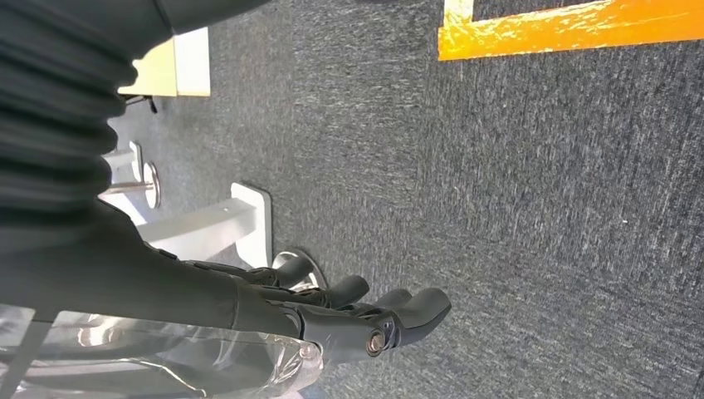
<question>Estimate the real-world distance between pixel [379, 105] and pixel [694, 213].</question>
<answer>57.3 centimetres</answer>
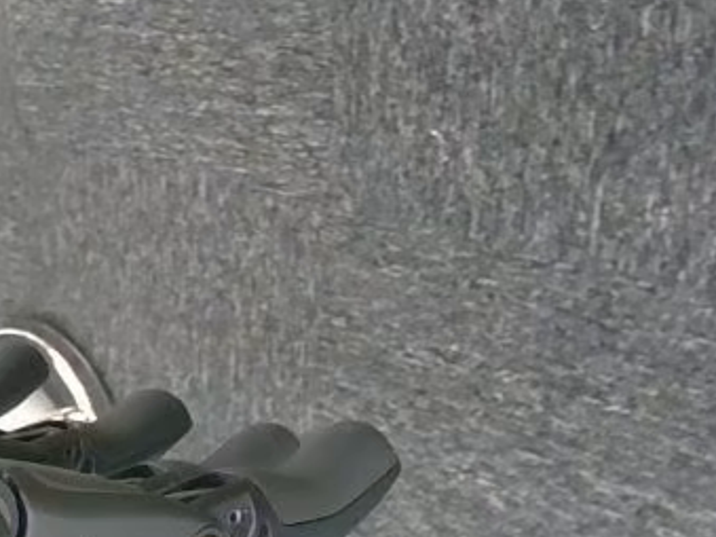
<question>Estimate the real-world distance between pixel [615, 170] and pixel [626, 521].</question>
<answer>25.4 centimetres</answer>
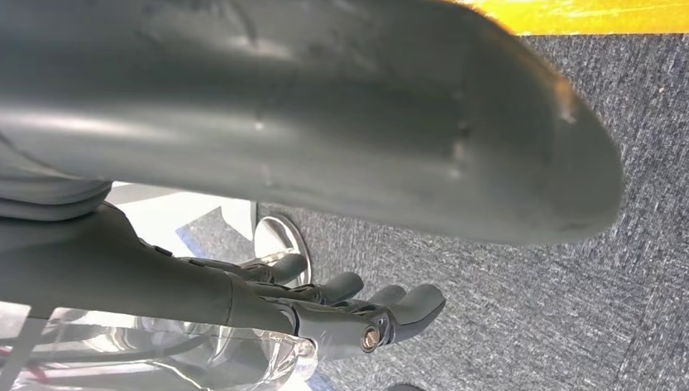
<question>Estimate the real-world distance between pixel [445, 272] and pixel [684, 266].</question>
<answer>38.1 centimetres</answer>
